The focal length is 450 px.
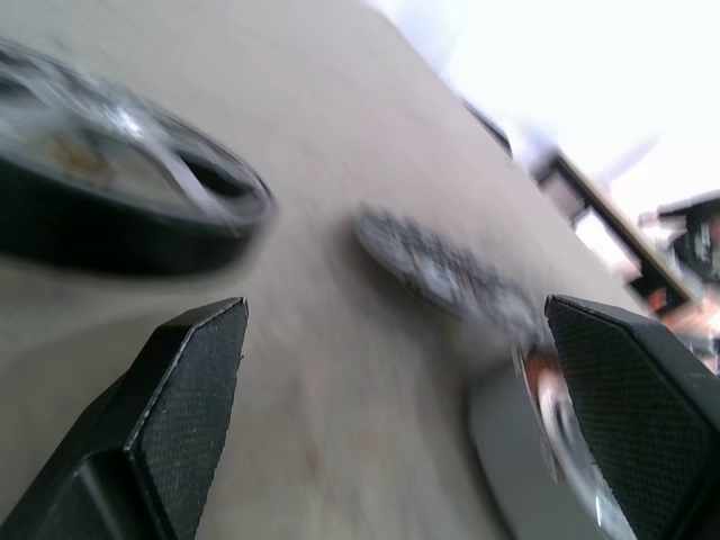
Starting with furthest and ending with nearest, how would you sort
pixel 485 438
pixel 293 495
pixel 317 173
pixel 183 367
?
1. pixel 317 173
2. pixel 485 438
3. pixel 293 495
4. pixel 183 367

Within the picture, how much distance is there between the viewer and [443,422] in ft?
0.58

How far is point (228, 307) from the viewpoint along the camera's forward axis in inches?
3.62

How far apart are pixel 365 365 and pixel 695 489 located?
11.7 cm

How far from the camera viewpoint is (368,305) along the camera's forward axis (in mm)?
194

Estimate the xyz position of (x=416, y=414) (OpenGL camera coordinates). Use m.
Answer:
(0.021, -0.055, -0.168)

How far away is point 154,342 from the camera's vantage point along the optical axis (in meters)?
0.07

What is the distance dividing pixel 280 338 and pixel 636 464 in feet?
0.34

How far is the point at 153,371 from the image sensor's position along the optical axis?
0.213 ft

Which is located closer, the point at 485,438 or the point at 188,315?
the point at 188,315

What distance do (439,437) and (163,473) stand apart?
0.13 metres

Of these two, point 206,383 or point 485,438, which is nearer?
point 206,383

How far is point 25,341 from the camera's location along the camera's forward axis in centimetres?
9.0

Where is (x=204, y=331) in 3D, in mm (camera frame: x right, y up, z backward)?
(-27, -11, -78)

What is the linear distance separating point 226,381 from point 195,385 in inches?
0.74

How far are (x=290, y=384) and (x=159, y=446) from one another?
3.06 inches

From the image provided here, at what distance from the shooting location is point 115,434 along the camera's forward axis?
2.23 inches

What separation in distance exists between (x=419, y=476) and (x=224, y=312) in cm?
9.9

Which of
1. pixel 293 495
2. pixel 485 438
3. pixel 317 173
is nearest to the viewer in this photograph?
pixel 293 495

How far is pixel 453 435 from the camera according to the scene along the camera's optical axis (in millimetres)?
174

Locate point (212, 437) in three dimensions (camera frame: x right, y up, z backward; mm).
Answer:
(-27, -31, -81)

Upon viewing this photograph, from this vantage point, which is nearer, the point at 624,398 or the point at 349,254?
the point at 624,398

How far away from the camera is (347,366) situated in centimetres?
16.0
